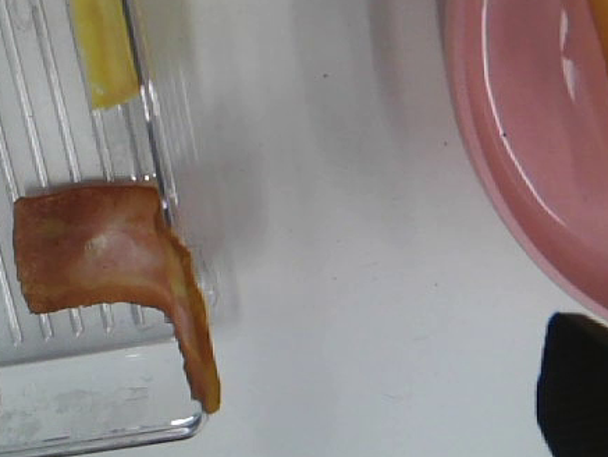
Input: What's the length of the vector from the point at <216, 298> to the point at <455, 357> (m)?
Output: 0.091 meters.
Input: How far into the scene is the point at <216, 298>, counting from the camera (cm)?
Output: 24.7 centimeters.
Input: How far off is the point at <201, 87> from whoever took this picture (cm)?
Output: 22.5 centimeters.
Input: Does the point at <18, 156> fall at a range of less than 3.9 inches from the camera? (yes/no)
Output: No.
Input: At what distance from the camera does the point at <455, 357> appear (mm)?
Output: 260 millimeters.
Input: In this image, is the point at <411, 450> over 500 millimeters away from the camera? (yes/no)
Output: No.
